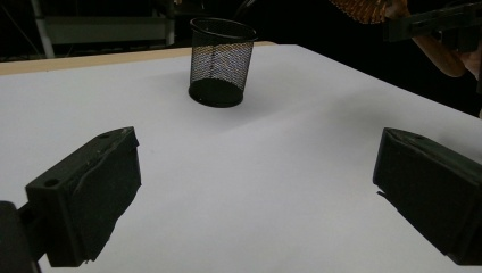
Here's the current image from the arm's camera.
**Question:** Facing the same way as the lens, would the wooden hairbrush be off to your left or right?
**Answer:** Right

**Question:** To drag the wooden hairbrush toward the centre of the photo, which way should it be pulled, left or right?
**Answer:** Left

